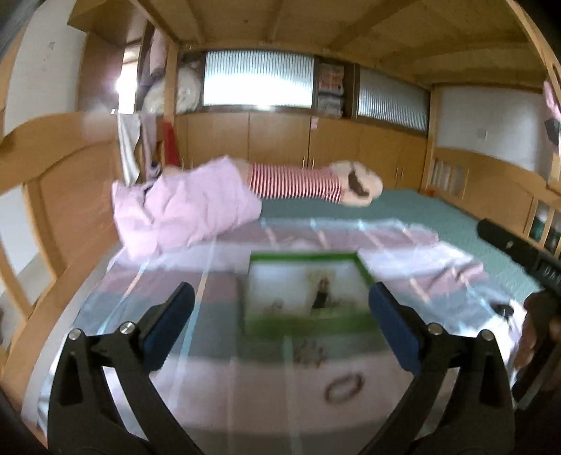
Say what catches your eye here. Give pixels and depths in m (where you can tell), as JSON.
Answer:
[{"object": "pink pillow", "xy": [182, 207], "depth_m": 0.646}, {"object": "beaded bracelet ring", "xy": [344, 385]}, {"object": "long striped plush toy", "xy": [305, 182], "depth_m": 1.133}, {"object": "wooden bed rail", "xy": [53, 182]}, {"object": "shallow green-rimmed box", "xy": [365, 271], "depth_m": 0.473}]

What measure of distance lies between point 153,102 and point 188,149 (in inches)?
15.30

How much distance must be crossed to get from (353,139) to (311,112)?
0.335 m

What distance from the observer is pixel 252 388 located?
264 millimetres

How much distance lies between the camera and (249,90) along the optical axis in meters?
1.161

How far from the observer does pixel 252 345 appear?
0.346 m

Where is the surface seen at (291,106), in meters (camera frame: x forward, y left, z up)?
(1.242, -0.071, 0.741)

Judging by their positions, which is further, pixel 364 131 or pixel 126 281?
pixel 364 131

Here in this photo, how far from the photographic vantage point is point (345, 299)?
0.464 m

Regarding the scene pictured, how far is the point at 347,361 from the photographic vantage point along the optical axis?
0.315 m

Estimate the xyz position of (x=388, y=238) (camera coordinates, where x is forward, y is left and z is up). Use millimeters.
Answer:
(759, -419, -64)

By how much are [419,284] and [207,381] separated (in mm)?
571

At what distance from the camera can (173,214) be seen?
0.632 m

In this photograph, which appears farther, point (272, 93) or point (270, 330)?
point (272, 93)

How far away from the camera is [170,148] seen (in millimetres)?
1046

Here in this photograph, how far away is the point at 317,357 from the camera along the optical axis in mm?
325

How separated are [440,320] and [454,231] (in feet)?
2.387

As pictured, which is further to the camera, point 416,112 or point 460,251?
point 416,112
